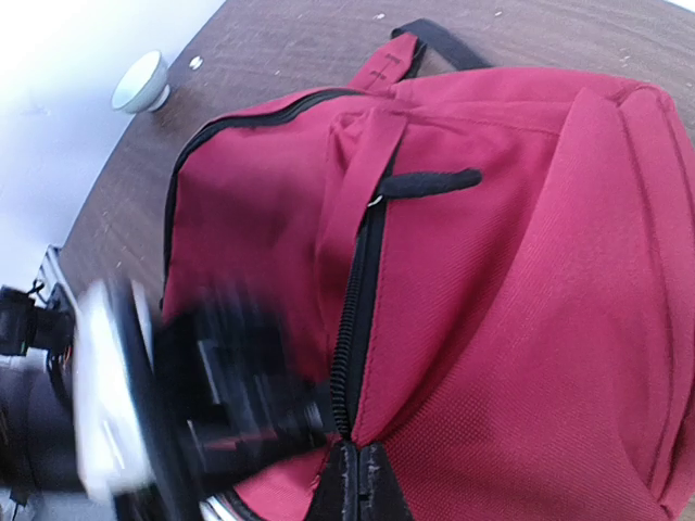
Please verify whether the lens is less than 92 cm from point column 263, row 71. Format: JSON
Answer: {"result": true}
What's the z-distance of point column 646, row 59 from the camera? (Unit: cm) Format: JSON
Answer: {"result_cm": 24.2}
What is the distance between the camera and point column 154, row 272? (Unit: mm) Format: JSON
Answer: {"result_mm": 383}
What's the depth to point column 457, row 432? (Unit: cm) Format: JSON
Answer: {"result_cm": 12.4}
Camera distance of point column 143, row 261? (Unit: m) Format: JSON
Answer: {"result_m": 0.397}
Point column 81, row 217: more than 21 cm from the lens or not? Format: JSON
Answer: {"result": true}
